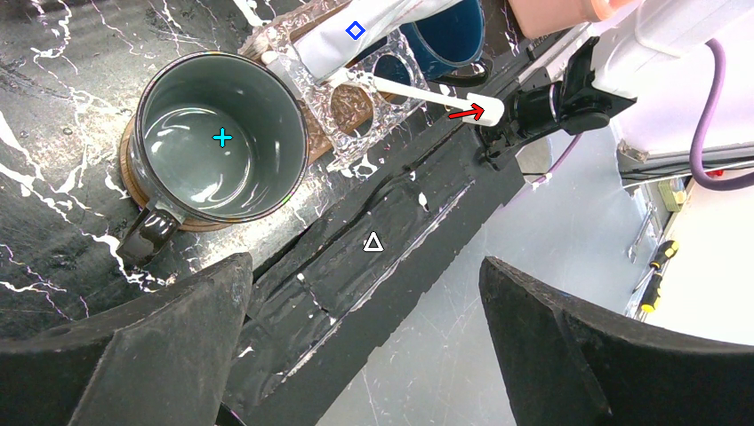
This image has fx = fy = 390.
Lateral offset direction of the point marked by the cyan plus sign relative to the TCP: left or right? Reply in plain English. Left, that's it.
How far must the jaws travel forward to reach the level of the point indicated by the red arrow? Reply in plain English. That'd be 5.9 in.
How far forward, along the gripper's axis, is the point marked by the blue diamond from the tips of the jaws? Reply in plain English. About 4.7 in along the axis.
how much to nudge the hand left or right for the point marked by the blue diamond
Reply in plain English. Around 0.2 in left.
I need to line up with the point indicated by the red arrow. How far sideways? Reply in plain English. Maybe 3.2 in right.
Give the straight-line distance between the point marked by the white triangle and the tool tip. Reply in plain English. 9.8 in in a straight line.
